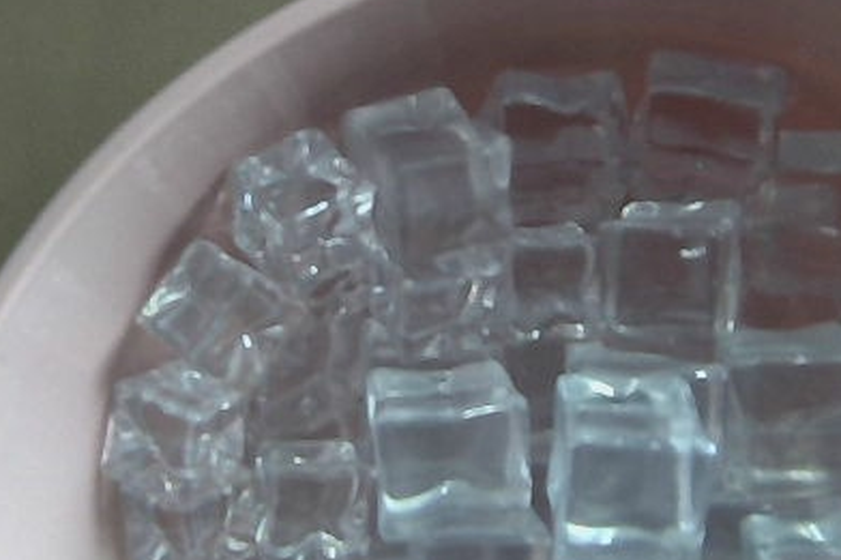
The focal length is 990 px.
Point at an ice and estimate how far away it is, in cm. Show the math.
Location: (565, 123)
Edge pixels: (552, 76), (552, 222)
Apparent size = 222 - 76 = 146 px
Physical size ≈ 2.6 cm
Depth = focal length · physical size / apparent size = 990 · 2.6 / 146 = 17.6 cm
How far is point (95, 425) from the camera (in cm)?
17.1
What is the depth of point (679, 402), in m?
0.163
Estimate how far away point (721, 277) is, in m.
0.170
